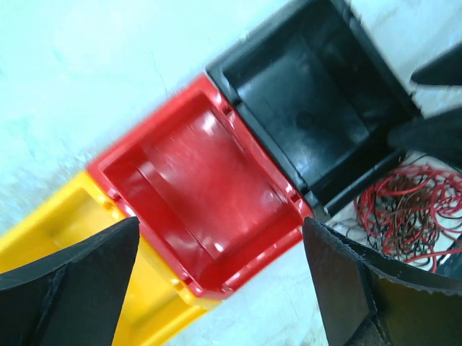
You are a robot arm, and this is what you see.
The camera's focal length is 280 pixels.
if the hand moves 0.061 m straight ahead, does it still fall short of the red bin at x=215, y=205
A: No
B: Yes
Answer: B
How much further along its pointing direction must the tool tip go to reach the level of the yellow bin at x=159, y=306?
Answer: 0.02 m
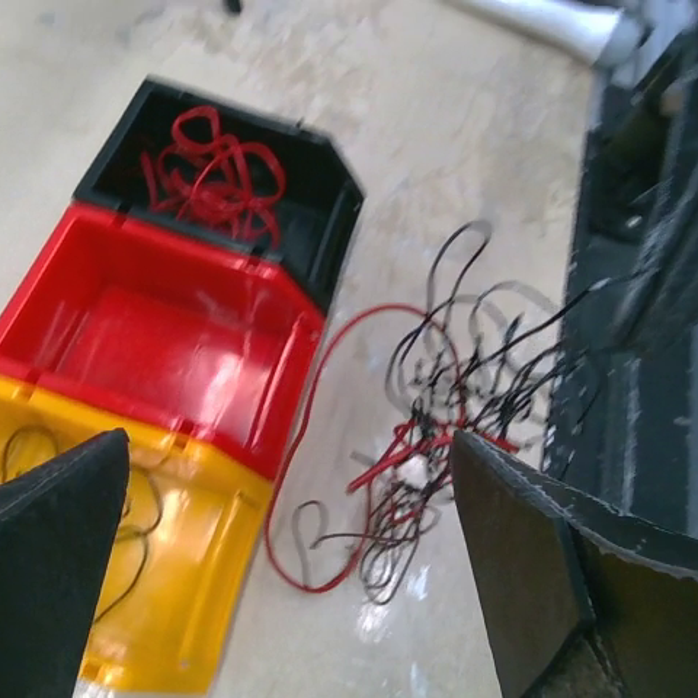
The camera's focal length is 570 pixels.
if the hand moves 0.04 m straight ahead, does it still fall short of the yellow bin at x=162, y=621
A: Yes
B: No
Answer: B
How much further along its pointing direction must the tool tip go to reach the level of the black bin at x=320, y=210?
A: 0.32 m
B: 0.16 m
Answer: A
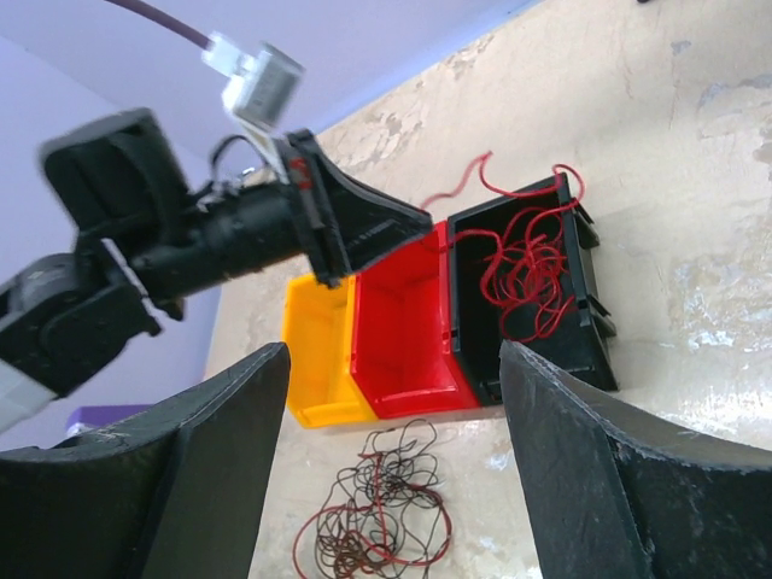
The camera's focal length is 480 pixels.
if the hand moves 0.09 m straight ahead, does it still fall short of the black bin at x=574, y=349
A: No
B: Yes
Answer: B
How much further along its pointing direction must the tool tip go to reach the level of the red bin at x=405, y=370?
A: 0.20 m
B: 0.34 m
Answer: A
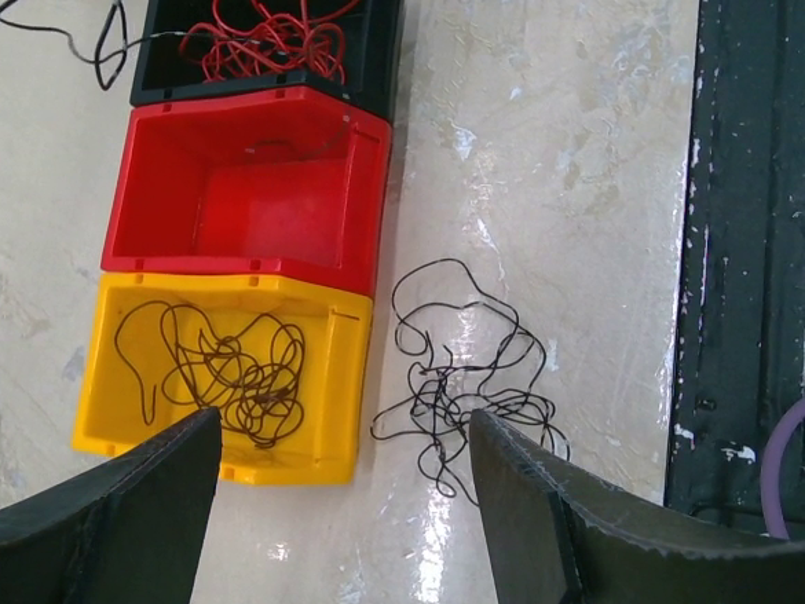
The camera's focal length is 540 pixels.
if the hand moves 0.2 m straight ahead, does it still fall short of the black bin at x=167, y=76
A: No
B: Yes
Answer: B
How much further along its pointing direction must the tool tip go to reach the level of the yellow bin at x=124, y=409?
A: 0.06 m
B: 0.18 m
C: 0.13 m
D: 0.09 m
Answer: C
